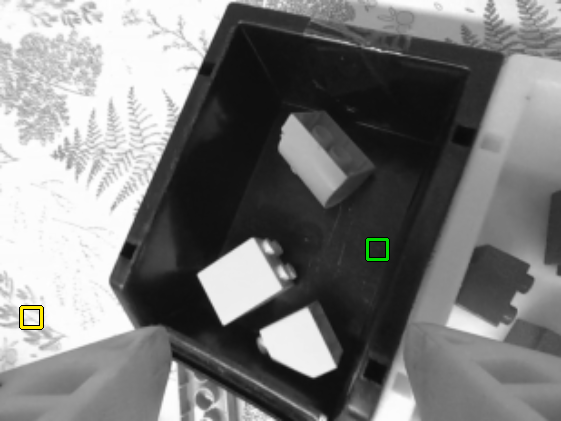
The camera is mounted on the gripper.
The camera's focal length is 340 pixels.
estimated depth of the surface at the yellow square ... 26 cm.
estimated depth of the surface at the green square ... 20 cm.
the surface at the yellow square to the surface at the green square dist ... 26 cm.
